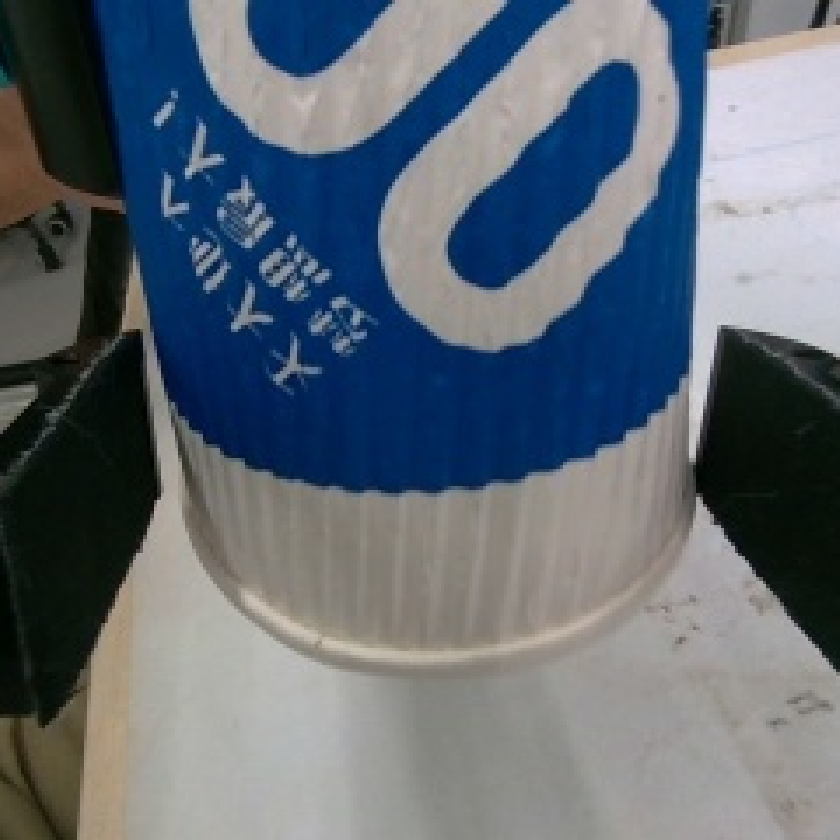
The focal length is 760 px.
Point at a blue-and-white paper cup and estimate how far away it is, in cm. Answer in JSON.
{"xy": [411, 162], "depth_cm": 6.4}
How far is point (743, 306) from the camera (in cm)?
29.9
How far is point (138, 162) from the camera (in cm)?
7.1
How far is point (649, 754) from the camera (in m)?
0.17
